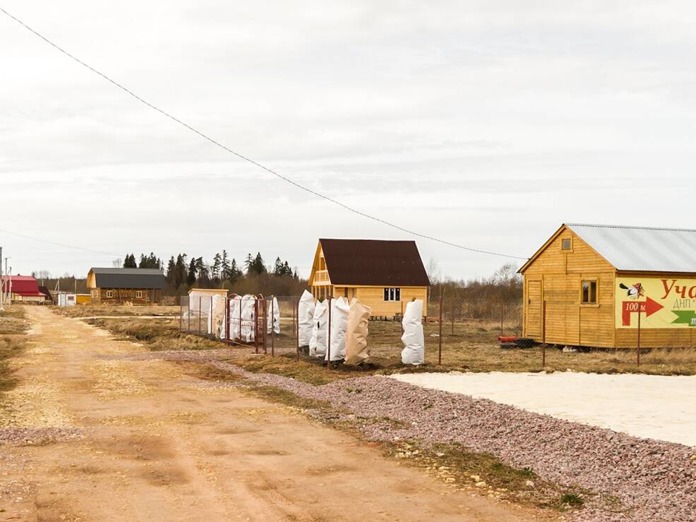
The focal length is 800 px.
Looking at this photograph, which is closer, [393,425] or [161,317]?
[393,425]

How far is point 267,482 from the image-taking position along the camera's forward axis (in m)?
8.24

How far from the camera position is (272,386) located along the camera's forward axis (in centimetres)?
1718

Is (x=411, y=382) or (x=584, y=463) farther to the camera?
(x=411, y=382)

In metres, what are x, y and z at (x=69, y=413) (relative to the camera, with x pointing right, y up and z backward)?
(-4.55, -2.50, -13.06)

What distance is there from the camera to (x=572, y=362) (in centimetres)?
2260

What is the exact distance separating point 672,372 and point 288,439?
12133mm

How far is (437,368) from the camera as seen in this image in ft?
62.9

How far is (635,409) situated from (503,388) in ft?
10.5

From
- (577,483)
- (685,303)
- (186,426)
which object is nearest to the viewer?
(577,483)

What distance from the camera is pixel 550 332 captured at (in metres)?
29.4

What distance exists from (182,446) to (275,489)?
268cm

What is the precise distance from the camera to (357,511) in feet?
23.2

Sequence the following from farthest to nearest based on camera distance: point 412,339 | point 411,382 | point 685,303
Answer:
point 685,303, point 412,339, point 411,382

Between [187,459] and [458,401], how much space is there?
5094 mm

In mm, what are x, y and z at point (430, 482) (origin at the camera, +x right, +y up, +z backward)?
(876, -2340, -8363)

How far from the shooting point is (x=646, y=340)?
87.7 feet

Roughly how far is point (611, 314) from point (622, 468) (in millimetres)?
18834

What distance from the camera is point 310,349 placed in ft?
73.1

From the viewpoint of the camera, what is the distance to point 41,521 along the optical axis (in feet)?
21.9

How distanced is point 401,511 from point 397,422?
5.26 meters

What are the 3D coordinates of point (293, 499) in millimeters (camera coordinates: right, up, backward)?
(-519, -2266, -7535)

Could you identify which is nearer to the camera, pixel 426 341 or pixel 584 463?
pixel 584 463
